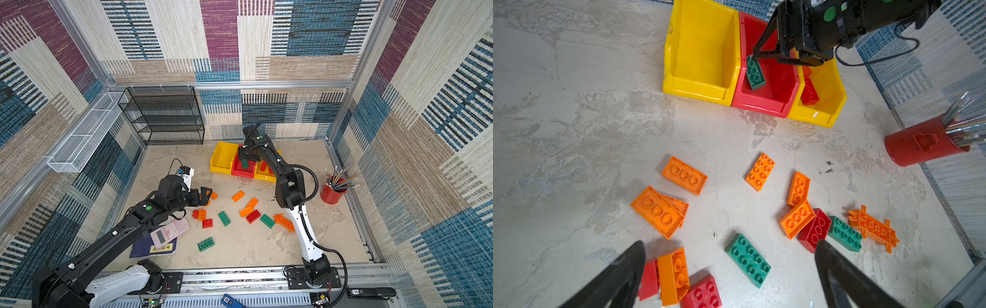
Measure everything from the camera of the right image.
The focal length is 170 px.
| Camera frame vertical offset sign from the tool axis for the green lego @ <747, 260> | Down. |
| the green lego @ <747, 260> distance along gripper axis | 3.6 in. |
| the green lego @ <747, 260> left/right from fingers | 1.1 in right. |
